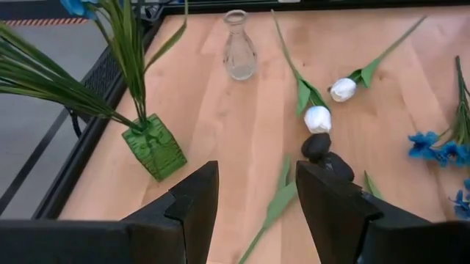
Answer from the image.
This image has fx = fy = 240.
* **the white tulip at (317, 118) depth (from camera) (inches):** 13
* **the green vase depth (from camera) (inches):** 12
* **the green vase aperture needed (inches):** 2
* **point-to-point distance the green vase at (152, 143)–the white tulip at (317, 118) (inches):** 9
